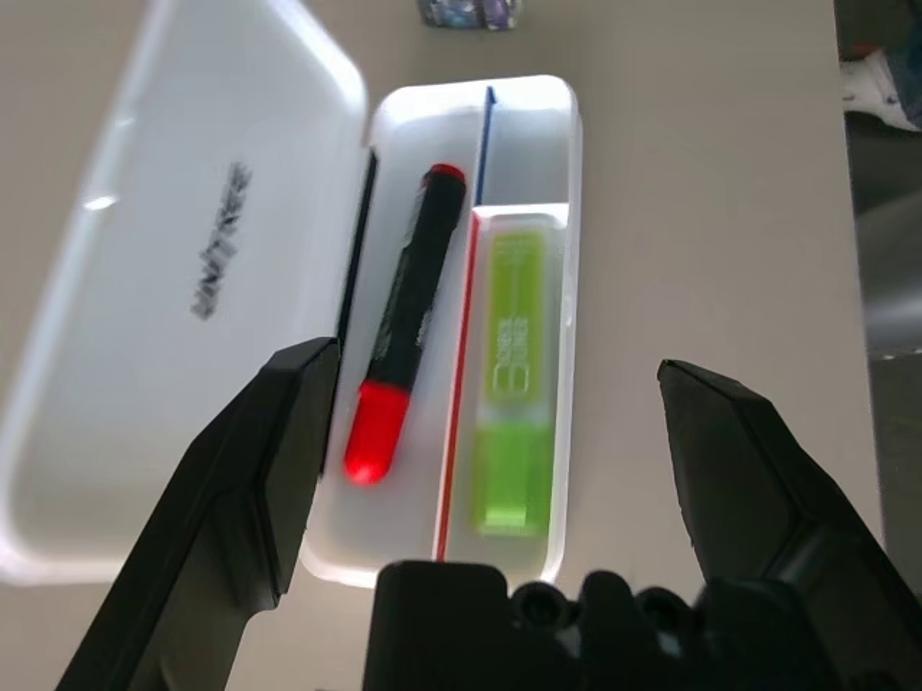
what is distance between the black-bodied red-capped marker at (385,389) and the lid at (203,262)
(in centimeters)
7.1 centimeters.
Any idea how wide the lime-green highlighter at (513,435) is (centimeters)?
2.4 centimeters.
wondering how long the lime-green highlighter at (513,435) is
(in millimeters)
109 millimeters.
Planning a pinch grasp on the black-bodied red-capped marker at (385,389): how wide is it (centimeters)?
1.6 centimeters.
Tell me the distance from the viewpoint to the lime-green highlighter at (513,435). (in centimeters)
18.6 centimeters.
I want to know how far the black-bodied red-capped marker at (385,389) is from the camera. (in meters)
0.200 meters.
